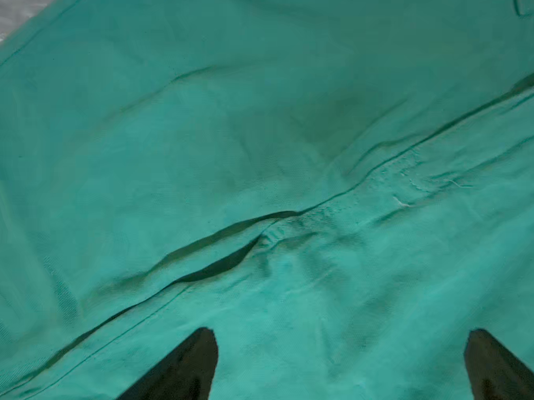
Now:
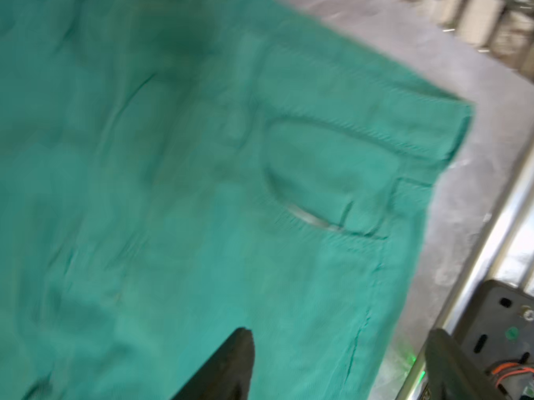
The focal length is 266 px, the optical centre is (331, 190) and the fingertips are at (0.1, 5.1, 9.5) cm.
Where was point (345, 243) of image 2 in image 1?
out of view
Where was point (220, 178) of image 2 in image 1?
out of view
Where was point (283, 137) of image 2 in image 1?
out of view
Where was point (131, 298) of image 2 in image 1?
[423, 216]
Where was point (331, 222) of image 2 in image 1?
out of view
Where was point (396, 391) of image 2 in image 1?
out of view
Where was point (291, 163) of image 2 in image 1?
out of view
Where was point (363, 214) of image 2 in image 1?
out of view
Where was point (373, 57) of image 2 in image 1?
out of view
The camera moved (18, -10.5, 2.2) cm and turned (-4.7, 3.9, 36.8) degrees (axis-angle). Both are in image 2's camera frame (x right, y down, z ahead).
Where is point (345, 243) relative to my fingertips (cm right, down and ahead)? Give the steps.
Same point in image 1: out of view, so can't triangulate
Depth ~ 18.9 cm
Right of the camera ~ 1.0 cm
Down from the camera ~ 3.5 cm
From the fingertips = (right, down, depth) - fingertips = (1.0, 3.5, 18.9) - (0.1, 5.1, 9.5) = (0.9, -1.6, 9.4) cm
Would closing now pinch that exact spot? no
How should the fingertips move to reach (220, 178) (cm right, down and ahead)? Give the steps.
Same point in image 1: out of view, so can't triangulate
Depth ~ 17.3 cm
Right of the camera = (x - centre x) * depth / focal length = (220 - 331) * 17.3 / 266 = -7.2 cm
Down from the camera = (y - centre y) * depth / focal length = (178 - 190) * 17.3 / 266 = -0.8 cm
From the fingertips = (right, down, depth) - fingertips = (-7.2, -0.8, 17.3) - (0.1, 5.1, 9.5) = (-7.3, -5.9, 7.8) cm
Would closing now pinch that exact spot? no
